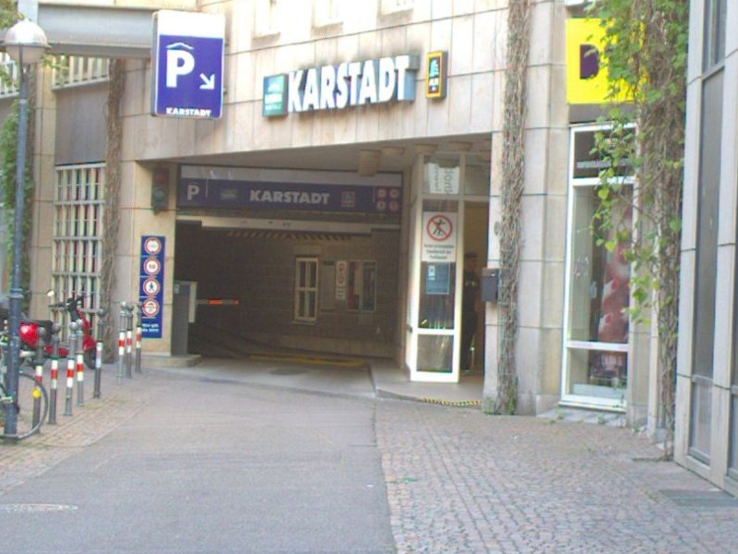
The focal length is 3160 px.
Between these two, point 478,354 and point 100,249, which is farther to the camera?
point 100,249

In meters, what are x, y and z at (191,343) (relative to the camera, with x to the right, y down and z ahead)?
(-2.82, 1.04, 50.25)

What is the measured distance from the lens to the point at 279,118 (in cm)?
4502

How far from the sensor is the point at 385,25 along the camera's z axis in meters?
41.3

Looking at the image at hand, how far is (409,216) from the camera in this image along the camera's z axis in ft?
166

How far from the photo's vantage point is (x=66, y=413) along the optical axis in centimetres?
3160

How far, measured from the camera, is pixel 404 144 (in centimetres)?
4249

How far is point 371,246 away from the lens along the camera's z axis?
55324 mm

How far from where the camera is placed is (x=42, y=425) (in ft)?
97.6

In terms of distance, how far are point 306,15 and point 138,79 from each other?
6.68 m

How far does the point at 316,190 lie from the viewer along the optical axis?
1982 inches

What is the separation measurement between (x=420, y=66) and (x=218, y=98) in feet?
21.7

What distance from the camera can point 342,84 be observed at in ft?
138

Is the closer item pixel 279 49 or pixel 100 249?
pixel 279 49

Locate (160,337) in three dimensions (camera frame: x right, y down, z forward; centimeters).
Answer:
(-299, 86, 4527)

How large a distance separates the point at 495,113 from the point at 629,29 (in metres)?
7.59

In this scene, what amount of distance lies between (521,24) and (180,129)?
13140 millimetres

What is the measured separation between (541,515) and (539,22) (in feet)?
56.3

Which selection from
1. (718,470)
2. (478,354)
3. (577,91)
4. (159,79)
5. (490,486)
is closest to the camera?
(490,486)

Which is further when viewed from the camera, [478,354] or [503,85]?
[478,354]

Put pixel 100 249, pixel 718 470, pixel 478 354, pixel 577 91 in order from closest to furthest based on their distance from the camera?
pixel 718 470
pixel 577 91
pixel 478 354
pixel 100 249

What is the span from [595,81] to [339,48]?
7696mm

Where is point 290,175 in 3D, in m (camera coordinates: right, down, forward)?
(-1.25, -1.60, 50.36)
